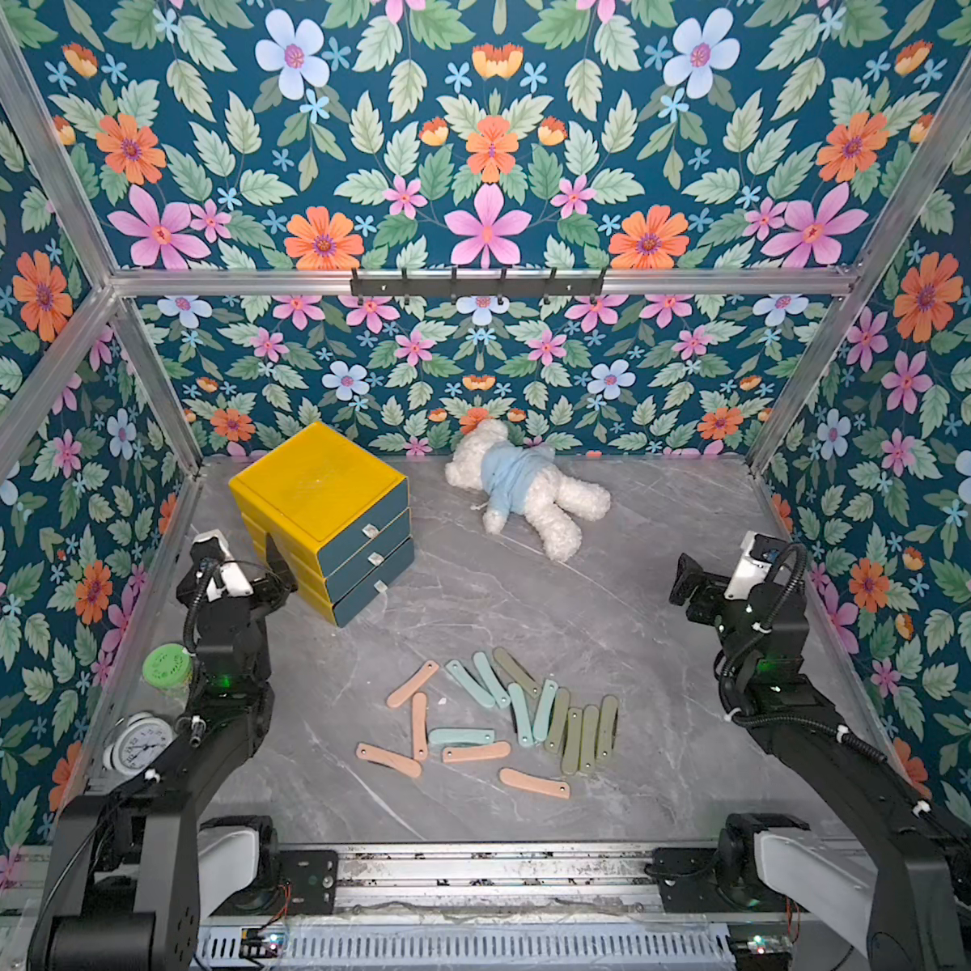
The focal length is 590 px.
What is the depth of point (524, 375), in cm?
111.3
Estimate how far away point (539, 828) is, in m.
0.80
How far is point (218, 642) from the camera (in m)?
0.62
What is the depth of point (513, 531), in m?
1.10
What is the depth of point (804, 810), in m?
0.81
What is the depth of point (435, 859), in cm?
77.9
